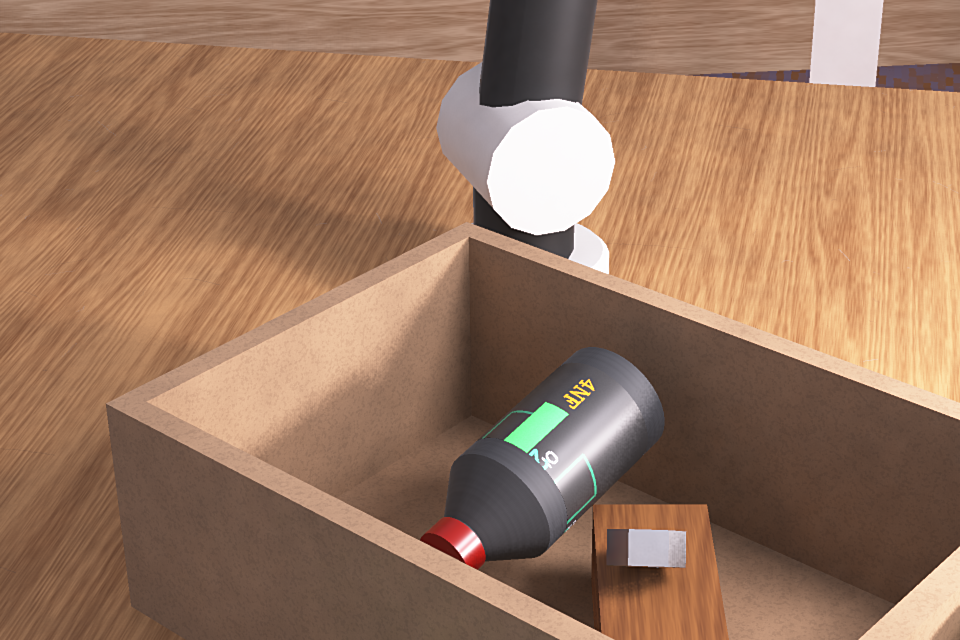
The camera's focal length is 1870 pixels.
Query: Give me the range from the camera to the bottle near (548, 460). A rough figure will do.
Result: roughly 0.90 m
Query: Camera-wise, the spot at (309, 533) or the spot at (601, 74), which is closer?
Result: the spot at (309, 533)
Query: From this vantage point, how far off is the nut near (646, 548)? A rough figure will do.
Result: roughly 0.86 m
